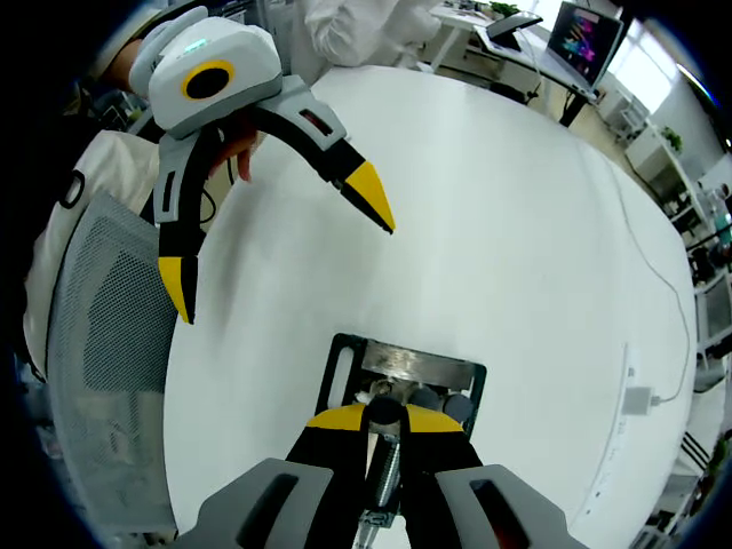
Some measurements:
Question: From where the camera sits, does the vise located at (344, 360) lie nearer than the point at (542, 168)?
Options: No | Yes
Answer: Yes

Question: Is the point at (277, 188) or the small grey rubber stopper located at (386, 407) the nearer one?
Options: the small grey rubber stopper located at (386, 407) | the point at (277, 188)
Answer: the small grey rubber stopper located at (386, 407)

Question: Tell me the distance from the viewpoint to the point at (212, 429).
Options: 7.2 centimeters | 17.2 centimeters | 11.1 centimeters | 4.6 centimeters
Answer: 17.2 centimeters

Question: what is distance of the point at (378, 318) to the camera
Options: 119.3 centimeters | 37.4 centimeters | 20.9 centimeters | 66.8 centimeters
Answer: 20.9 centimeters

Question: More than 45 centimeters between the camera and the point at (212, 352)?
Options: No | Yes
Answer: No

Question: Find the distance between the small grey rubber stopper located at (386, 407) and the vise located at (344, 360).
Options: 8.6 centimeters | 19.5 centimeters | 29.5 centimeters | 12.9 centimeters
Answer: 8.6 centimeters

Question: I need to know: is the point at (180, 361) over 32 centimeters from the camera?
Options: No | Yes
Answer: No

